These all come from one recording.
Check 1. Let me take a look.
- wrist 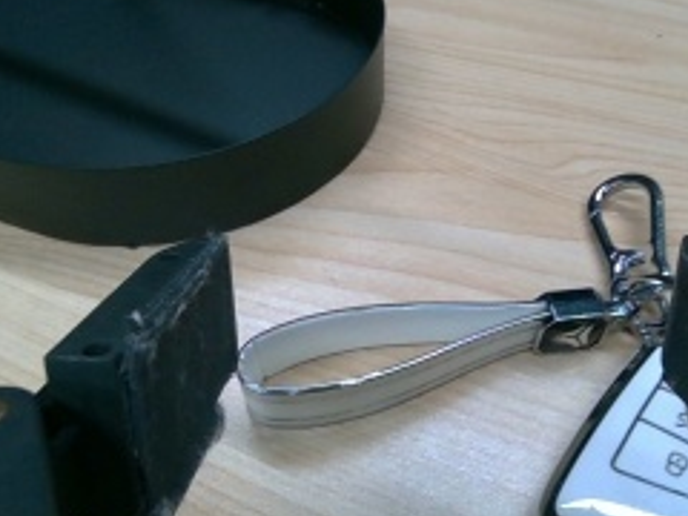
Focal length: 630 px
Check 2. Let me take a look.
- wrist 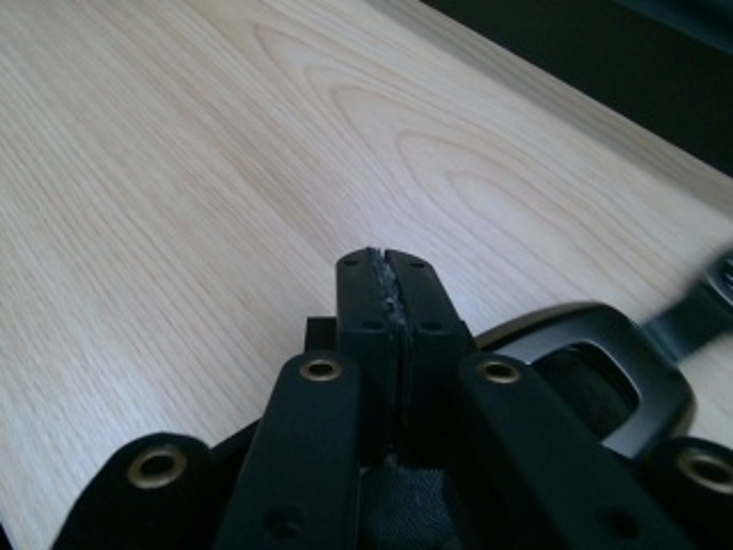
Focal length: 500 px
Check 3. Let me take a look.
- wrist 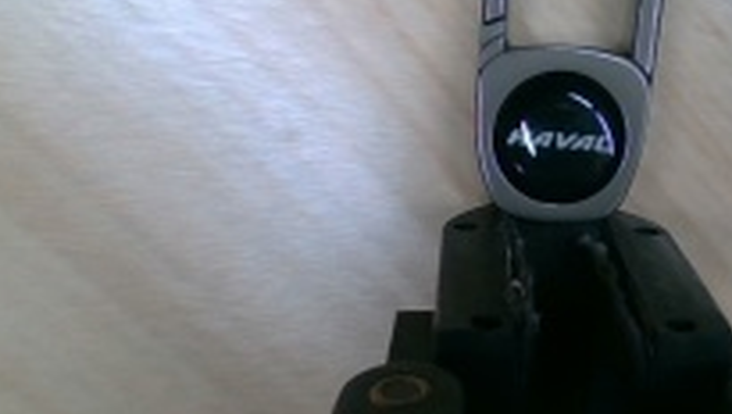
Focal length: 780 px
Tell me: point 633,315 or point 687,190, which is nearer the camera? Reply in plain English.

Closer: point 633,315

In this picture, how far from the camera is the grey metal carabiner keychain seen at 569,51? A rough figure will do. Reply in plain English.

3 inches.

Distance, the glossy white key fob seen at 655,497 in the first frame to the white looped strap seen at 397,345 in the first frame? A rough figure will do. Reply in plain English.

My estimate is 3 inches.

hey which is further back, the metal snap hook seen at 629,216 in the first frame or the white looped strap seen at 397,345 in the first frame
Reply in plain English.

The metal snap hook is farther.

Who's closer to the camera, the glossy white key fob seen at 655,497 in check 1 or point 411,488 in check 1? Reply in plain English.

That would be the glossy white key fob seen at 655,497 in check 1.

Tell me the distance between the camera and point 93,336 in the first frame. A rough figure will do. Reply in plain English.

Point 93,336 in the first frame sits about 3 inches away.

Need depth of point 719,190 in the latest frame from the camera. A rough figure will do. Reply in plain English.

Estimated at 4 inches.

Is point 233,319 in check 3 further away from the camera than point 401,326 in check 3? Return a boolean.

True

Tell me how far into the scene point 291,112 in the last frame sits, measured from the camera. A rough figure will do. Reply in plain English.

Estimated at 4 inches.

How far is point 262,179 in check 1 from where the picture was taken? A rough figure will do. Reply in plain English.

I'd estimate 7 inches.

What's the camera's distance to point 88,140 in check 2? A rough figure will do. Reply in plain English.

Close to 6 inches.

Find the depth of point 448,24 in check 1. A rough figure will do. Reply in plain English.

10 inches from the camera.

